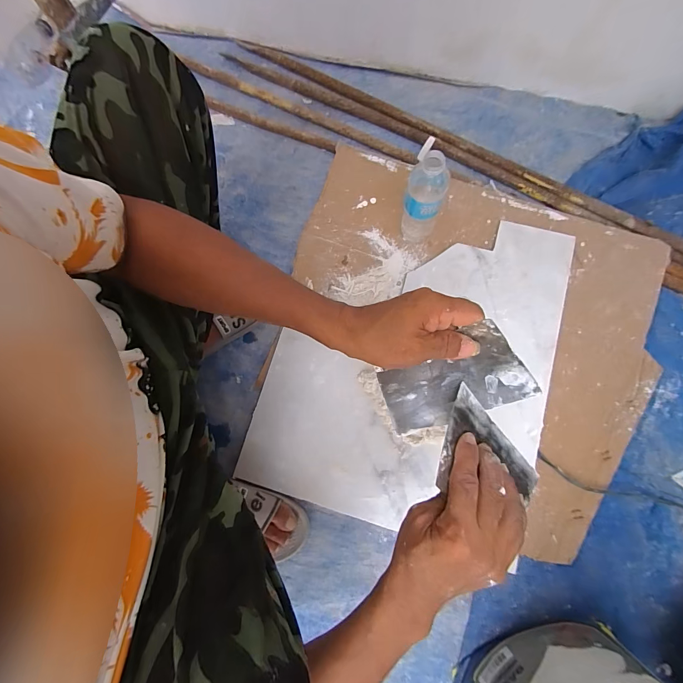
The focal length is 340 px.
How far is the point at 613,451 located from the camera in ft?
1.904

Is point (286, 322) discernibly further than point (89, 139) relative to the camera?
No

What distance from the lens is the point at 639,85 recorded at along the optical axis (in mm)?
736

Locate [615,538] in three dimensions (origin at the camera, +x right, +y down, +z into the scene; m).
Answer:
(0.447, 0.321, 0.559)

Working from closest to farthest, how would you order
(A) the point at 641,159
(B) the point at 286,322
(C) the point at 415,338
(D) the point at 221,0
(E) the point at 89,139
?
(C) the point at 415,338, (B) the point at 286,322, (E) the point at 89,139, (A) the point at 641,159, (D) the point at 221,0

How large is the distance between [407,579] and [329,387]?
1.187 ft

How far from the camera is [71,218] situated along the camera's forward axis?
22.9 cm

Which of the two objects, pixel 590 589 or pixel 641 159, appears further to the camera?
pixel 641 159

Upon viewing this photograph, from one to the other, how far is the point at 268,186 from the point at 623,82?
80.0cm

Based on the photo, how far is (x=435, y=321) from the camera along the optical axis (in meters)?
0.283

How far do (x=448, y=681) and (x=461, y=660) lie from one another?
34 millimetres

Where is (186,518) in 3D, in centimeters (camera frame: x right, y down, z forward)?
(-12.8, 14.6, 28.2)

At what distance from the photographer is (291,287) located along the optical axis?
12.34 inches

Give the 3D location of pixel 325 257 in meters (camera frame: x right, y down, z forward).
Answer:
(-0.031, -0.167, 0.679)

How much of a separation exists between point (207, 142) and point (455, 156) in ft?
1.760

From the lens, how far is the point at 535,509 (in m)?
0.573

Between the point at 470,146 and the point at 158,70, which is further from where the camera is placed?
the point at 470,146

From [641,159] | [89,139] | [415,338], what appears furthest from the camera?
[641,159]

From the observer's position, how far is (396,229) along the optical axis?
0.691 meters

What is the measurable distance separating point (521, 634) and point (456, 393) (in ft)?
1.481

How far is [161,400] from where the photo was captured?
35.4cm

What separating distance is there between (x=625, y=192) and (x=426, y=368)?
2.303 feet

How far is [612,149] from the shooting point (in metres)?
0.736
